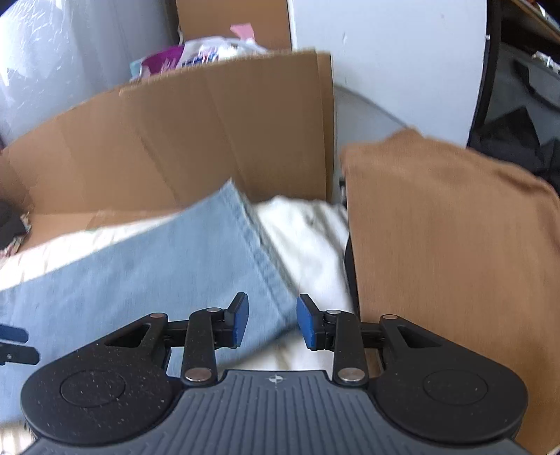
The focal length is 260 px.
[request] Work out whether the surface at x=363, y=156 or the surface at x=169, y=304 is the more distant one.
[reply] the surface at x=169, y=304
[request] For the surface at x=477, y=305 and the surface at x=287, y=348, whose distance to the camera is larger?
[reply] the surface at x=287, y=348
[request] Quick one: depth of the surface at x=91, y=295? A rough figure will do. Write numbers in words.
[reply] two hundred seventy-five millimetres
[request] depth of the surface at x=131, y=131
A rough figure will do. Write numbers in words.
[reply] three hundred five millimetres
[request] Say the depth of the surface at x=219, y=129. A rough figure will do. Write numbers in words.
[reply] two hundred eighty-three millimetres
